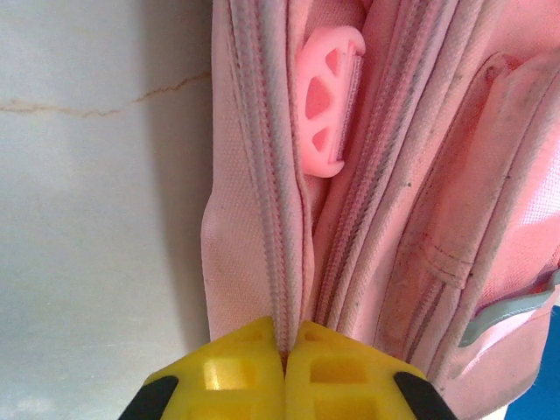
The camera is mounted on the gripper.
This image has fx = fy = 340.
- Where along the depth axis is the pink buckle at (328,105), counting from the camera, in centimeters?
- Around 8.2 centimeters.
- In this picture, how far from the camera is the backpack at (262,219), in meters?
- Approximately 0.076 meters.
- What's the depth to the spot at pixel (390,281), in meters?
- Maybe 0.131 meters.
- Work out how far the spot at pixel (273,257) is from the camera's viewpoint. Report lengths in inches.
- It's 3.0 inches away.
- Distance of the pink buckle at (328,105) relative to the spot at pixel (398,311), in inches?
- Roughly 3.4 inches in a straight line.
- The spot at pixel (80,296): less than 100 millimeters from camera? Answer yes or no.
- Yes.
